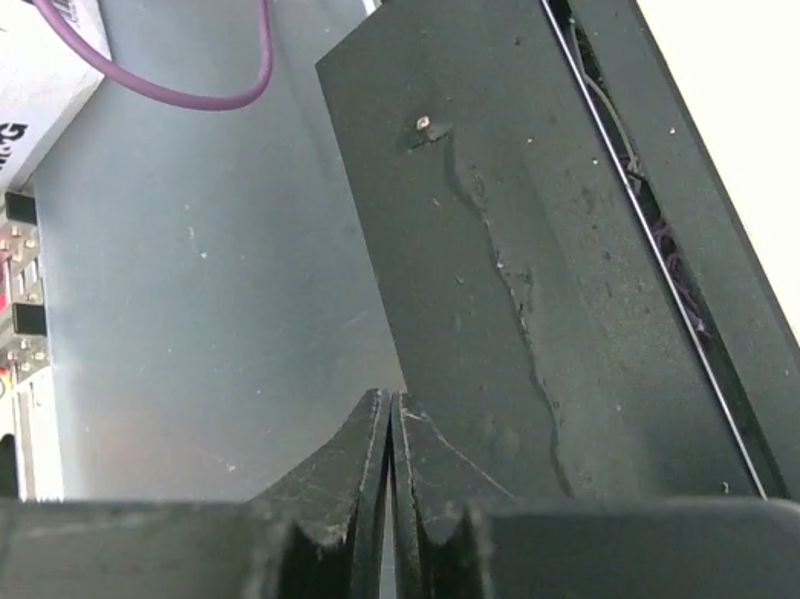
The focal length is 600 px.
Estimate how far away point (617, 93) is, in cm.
25.9
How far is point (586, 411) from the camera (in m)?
0.25
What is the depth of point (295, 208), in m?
0.37
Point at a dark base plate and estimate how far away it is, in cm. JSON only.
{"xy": [526, 268], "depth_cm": 27.5}
